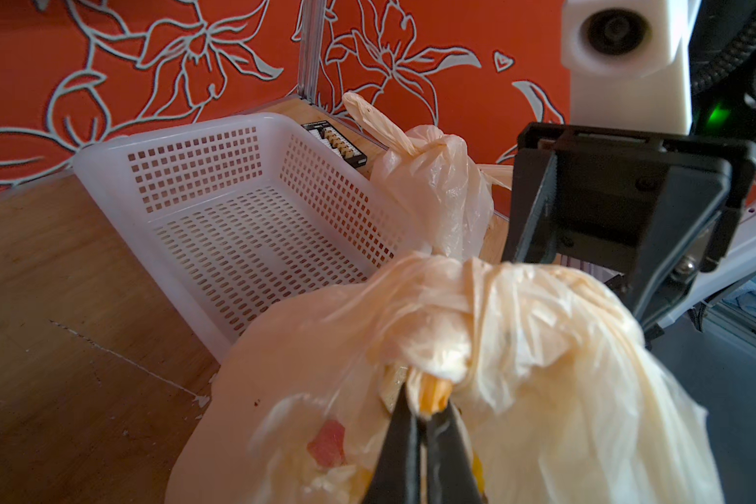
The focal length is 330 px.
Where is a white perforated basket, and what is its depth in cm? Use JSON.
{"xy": [246, 217], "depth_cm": 49.0}
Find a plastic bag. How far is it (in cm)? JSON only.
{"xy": [587, 426], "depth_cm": 7.9}
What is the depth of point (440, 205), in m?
0.416
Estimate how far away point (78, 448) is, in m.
0.275
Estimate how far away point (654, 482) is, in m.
0.074
